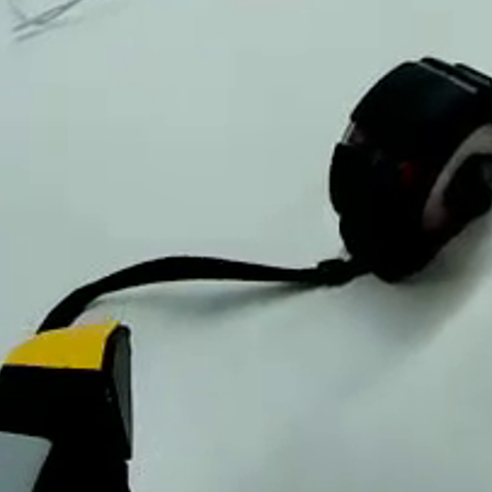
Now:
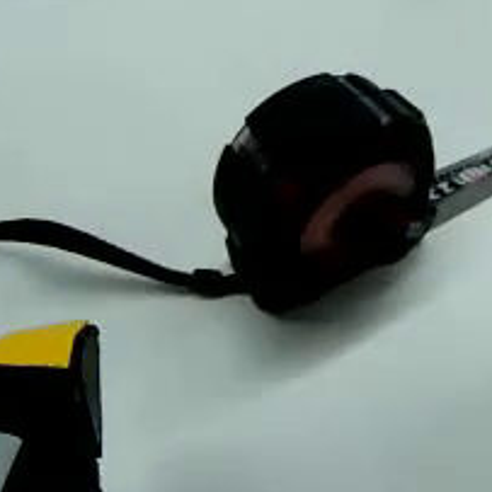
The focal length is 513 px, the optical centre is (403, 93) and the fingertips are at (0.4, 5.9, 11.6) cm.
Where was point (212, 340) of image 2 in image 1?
[344, 326]
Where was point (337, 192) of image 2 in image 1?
[447, 163]
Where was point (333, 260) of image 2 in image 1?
[445, 226]
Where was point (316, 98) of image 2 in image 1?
[410, 85]
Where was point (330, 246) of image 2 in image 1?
[444, 213]
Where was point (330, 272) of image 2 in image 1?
[440, 236]
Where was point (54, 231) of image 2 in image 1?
[174, 265]
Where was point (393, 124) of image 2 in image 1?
[479, 93]
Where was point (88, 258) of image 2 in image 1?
[215, 280]
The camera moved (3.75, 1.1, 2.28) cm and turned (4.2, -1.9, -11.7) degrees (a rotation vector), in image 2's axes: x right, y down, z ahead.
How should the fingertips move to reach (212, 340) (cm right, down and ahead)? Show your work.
Match in image 1: (344, 326)
Lens distortion: too large to triangulate
Estimated depth ≈ 17.2 cm
Right of the camera ≈ -7.4 cm
Down from the camera ≈ 9.6 cm
From the fingertips = (right, down, depth) − fingertips = (-7.4, 9.6, 17.2) − (0.4, 5.9, 11.6) = (-7.8, 3.7, 5.6) cm
If I closed now, would that point be between the fingertips? no
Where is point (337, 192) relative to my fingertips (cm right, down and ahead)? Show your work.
Match in image 1: (447, 163)
Lens distortion: small
Corrected for the turn = (447, 163) rotated by (-4.2, 1.9, 11.7) degrees = (446, 211)
Shift in x = 446 − 337 = 109 px
Pixels from centre = 446 − 403 = 43 px
Depth = (focal length × move right − pixels from centre × move ahead) / shift = (513 × 3.75 − 43 × 2.28) / 109 = (1923.75 − 98.04) / 109 = 1825.71 / 109 = 16.7 cm
Right of the camera = (x − centre x) × depth / focal length = (337 − 403) × 16.7 / 513 = -2.1 cm
Down from the camera = (y − centre y) × depth / focal length = (192 − 93) × 16.7 / 513 = 3.2 cm
From the fingertips = (right, down, depth) − fingertips = (-2.1, 3.2, 16.7) − (0.4, 5.9, 11.6) = (-2.5, -2.7, 5.1) cm
If I closed now, would that point be between the fingertips? no
